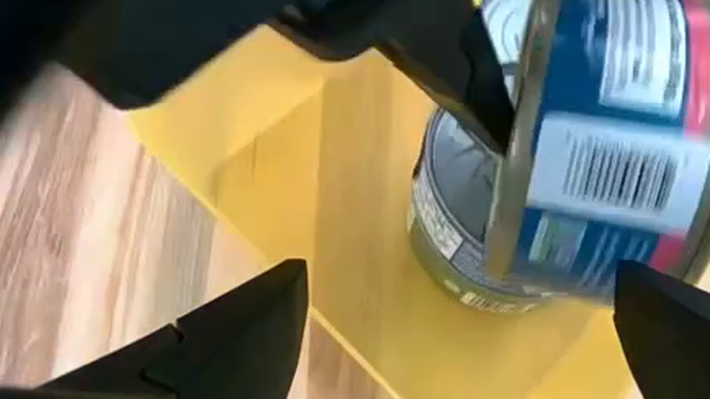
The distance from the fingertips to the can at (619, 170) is 3.8 centimeters.
